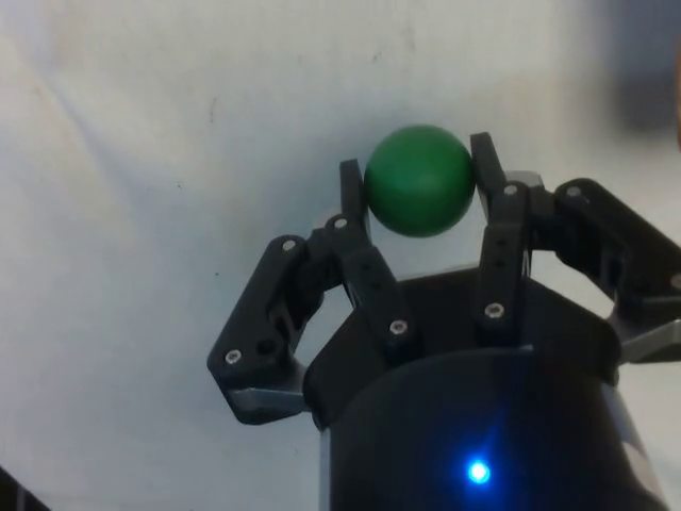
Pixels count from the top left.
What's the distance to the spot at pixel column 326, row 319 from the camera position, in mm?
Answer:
around 403 mm
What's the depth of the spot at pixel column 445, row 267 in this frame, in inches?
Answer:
around 14.8 in
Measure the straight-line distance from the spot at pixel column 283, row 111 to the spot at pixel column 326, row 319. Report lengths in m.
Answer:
around 0.143 m
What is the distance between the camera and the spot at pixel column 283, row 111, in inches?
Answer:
around 12.3 in
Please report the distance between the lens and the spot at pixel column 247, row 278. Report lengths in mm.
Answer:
around 382 mm
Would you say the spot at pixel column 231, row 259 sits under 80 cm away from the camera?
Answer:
yes
